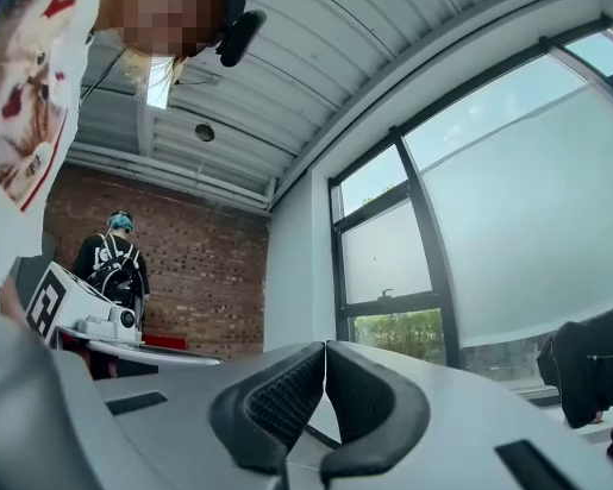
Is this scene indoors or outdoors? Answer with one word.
Indoors

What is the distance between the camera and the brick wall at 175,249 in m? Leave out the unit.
1.90

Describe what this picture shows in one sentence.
A gripper's dark, textured fingers are in the foreground of a room with large windows, where one person is close to the camera and another, wearing black and strapped-on gear, has their back turned.

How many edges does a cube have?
A cube has 12 edges.

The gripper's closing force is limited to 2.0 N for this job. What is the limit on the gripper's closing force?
2.0 N

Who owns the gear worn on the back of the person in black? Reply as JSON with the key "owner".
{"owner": "can't tell from the photo"}

